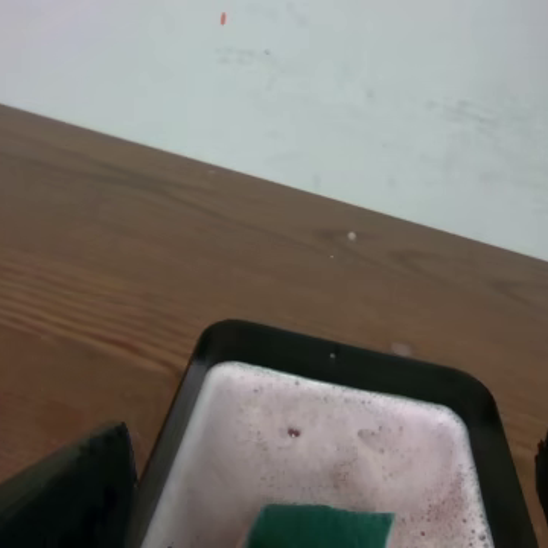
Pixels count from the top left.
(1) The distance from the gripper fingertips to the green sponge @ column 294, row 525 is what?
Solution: 146 mm
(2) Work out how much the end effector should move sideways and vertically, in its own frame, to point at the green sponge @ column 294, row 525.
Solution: left by 18 mm, then down by 124 mm
